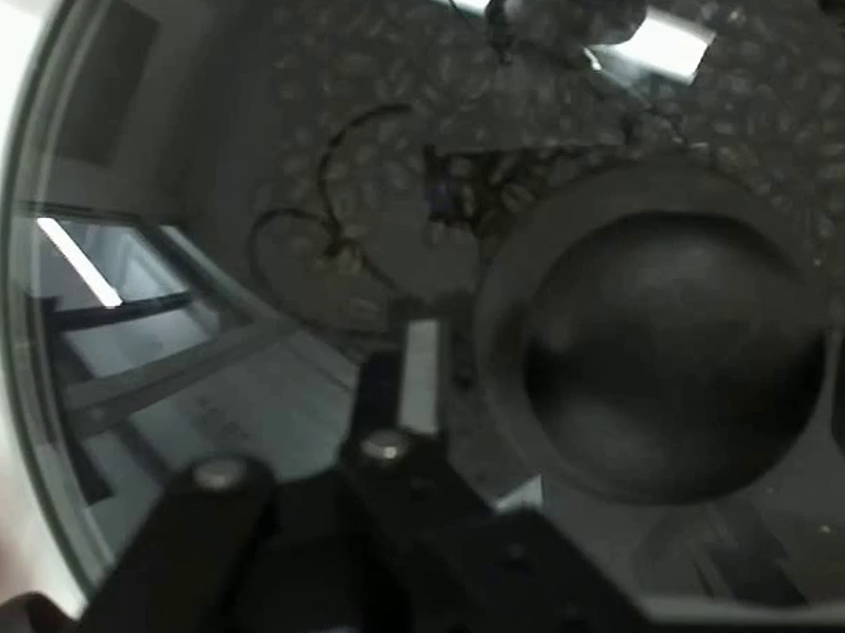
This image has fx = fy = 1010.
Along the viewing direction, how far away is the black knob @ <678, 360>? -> roughly 15.8 centimetres
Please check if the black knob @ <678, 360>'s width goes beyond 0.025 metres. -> yep
